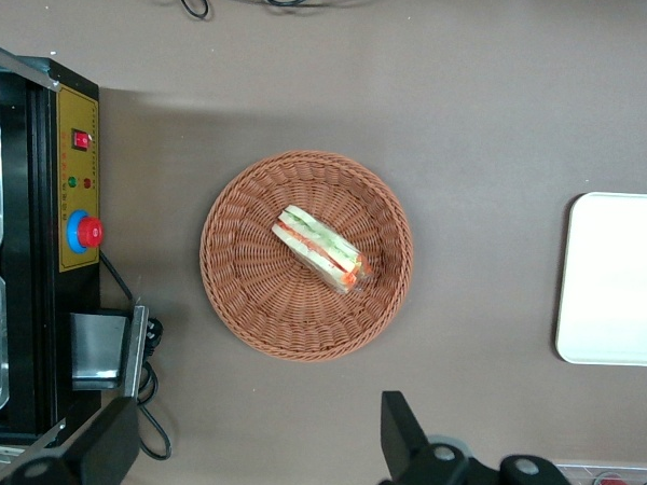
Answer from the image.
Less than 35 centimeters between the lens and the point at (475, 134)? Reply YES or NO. NO
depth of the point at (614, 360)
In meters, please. 0.647 meters
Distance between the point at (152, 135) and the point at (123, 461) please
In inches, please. 22.3 inches
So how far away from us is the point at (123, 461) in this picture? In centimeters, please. 12.8 centimeters
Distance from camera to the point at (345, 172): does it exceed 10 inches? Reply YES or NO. YES
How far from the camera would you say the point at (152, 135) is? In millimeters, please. 614 millimeters
